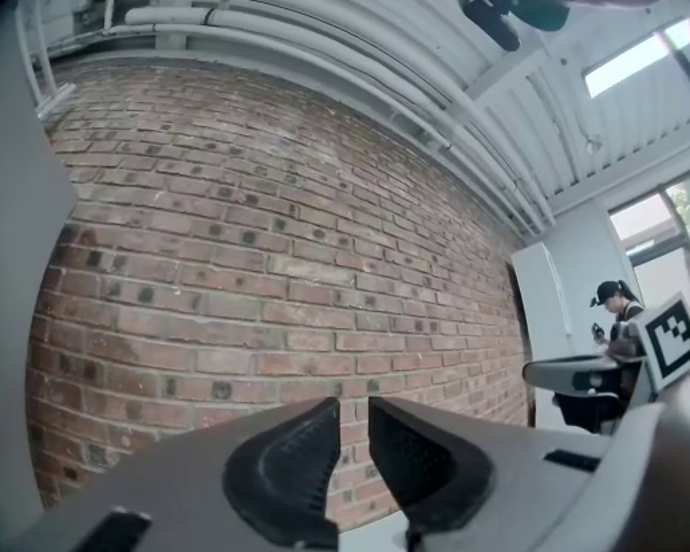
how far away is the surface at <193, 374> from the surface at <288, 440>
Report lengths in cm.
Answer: 40.1 cm
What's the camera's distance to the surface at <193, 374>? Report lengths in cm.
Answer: 31.6 cm
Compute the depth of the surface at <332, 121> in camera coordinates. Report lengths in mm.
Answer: 858 mm
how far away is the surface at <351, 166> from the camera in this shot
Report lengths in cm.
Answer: 77.6 cm
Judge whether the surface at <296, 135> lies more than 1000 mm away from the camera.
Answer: No
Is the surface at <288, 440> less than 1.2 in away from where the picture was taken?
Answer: No
